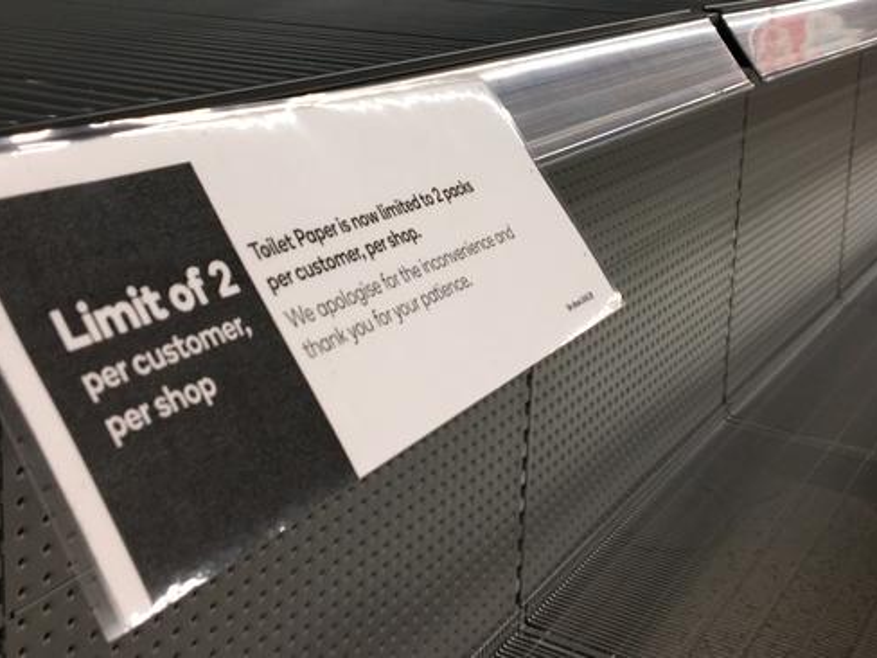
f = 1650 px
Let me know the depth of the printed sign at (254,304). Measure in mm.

Approximately 422 mm

